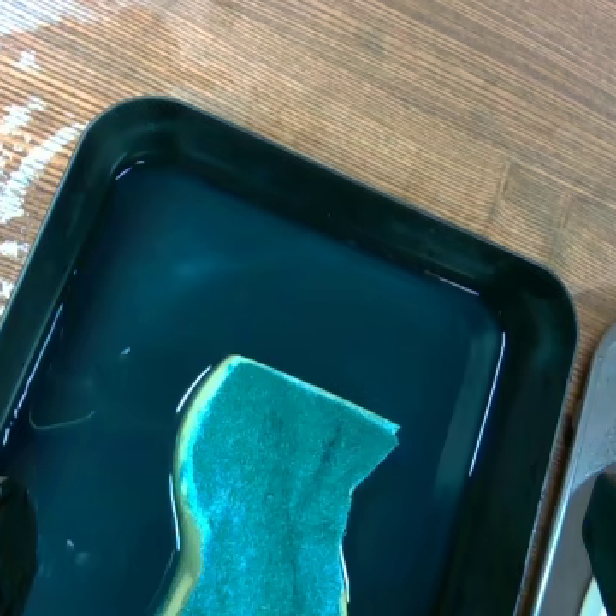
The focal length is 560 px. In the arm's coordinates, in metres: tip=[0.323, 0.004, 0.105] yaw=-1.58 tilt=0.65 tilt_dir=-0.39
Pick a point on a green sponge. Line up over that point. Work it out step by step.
Green sponge: pixel (281, 445)
Where the gripper would land: (234, 452)
Error right in the picture ≈ 0.016 m
Error up in the picture ≈ 0.002 m
Picture right, in the arm's axes = (cos(yaw), sin(yaw)) = (cos(-1.58), sin(-1.58)) = (-0.009, -1.000)
Picture up, in the arm's axes = (-sin(yaw), cos(yaw)) = (1.000, -0.009)
Move = error right × picture right + error up × picture up = 0.016 × (-0.009, -1.000) + 0.002 × (1.000, -0.009) = (0.002, -0.016) m
New position = tip + move = (0.323, 0.004) + (0.002, -0.016) = (0.325, -0.012) m
Distance to move = √(0.002² + (-0.016)²) = 0.016 m
Lined up before moving (within 0.02 m)? 0.016 < 0.02, so yes
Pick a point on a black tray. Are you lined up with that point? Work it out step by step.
Black tray: pixel (216, 250)
Where the gripper would land: (234, 452)
Error right in the picture ≈ -0.004 m
Error up in the picture ≈ 0.073 m
Picture right, in the arm's axes = (cos(yaw), sin(yaw)) = (cos(-1.58), sin(-1.58)) = (-0.009, -1.000)
Picture up, in the arm's axes = (-sin(yaw), cos(yaw)) = (1.000, -0.009)
Move = error right × picture right + error up × picture up = -0.004 × (-0.009, -1.000) + 0.073 × (1.000, -0.009) = (0.073, 0.003) m
New position = tip + move = (0.323, 0.004) + (0.073, 0.003) = (0.396, 0.007) m
Distance to move = √(0.073² + 0.003²) = 0.073 m
Lined up (within 0.02 m)? 0.073 ≥ 0.02, so no
